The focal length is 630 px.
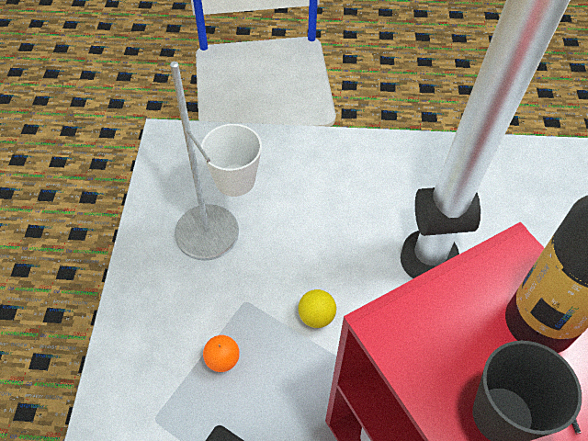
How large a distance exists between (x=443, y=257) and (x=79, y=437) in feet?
2.280

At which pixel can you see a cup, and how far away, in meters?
[231,154], 1.008 meters

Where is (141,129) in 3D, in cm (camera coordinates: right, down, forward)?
(-63.6, -38.0, 258.5)

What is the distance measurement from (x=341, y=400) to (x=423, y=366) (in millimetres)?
295

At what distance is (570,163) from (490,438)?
882 millimetres

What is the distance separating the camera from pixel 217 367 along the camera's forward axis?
104.1 centimetres

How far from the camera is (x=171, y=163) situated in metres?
1.332

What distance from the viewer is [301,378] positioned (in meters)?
1.072

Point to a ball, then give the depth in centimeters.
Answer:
(317, 309), 107.5 centimeters

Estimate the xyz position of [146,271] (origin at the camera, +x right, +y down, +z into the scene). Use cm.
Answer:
(-28.1, 9.7, 118.5)

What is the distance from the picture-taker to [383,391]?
85.1 centimetres

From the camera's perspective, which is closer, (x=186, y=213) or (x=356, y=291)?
(x=356, y=291)

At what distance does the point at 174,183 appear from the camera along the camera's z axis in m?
1.302

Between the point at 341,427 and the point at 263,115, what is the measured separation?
1212mm

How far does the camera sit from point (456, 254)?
3.849 ft

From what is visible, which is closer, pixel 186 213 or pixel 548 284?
pixel 548 284

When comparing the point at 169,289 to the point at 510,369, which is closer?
the point at 510,369

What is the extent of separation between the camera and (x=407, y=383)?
657mm

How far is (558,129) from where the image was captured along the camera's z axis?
2.599 meters
